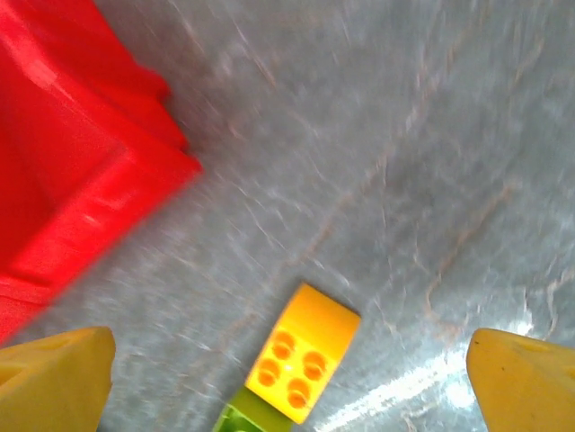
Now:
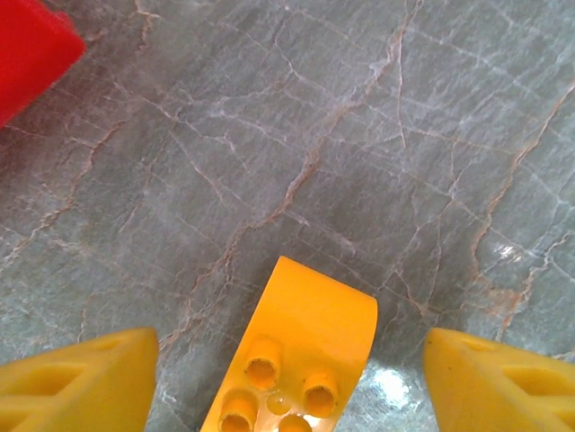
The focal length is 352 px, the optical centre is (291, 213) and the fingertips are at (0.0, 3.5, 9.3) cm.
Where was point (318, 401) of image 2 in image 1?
[312, 371]
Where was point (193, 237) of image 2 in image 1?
[254, 265]
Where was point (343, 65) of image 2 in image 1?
[348, 170]
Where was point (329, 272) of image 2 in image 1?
[333, 297]
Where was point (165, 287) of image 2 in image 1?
[237, 293]
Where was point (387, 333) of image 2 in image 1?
[368, 340]
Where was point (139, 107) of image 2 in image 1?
[229, 187]
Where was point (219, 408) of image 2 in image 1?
[259, 366]
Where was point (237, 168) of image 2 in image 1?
[282, 228]
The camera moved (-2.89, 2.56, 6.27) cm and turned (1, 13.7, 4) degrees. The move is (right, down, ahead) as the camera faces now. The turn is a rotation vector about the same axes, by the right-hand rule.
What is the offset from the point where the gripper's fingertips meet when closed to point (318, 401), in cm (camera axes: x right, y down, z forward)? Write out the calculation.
Same point in image 1: (312, 371)
Lens distortion: small
Without the rotation = (312, 371) rotated by (-1, -13.7, -4) degrees = (239, 381)
Disparity in x = 239 − 318 = -79 px
Pixels from centre = 239 − 291 = -52 px
Depth = (focal length × move right − pixels from centre × move ahead) / disparity = (352 × (-2.89) − (-52) × 6.27) / (-79) = (-1017.28 − (-326.04)) / (-79) = -691.24 / (-79) = 8.7 cm
Right of the camera = (x − centre x) × depth / focal length = (318 − 291) × 8.7 / 352 = 0.7 cm
Down from the camera = (y − centre y) × depth / focal length = (401 − 213) × 8.7 / 352 = 4.6 cm
From the fingertips = (right, down, depth) − fingertips = (0.7, 4.6, 8.7) − (0.0, 3.5, 9.3) = (0.7, 1.1, -0.6) cm
Between the fingers? yes
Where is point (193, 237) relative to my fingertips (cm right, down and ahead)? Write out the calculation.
Same point in image 1: (254, 265)
Lens distortion: small
Without the rotation = (254, 265) rotated by (-1, -13.7, -4) degrees = (169, 280)
Disparity in y = 280 − 237 = 43 px
Pixels from centre = 280 − 213 = 67 px
Depth = (focal length × move down − pixels from centre × move ahead) / disparity = (352 × 2.56 − 67 × 6.27) / 43 = (901.12 − 420.09) / 43 = 481.03 / 43 = 11.2 cm
Right of the camera = (x − centre x) × depth / focal length = (193 − 291) × 11.2 / 352 = -3.1 cm
Down from the camera = (y − centre y) × depth / focal length = (237 − 213) × 11.2 / 352 = 0.8 cm
From the fingertips = (right, down, depth) − fingertips = (-3.1, 0.8, 11.2) − (0.0, 3.5, 9.3) = (-3.1, -2.7, 1.9) cm
Between the fingers? no
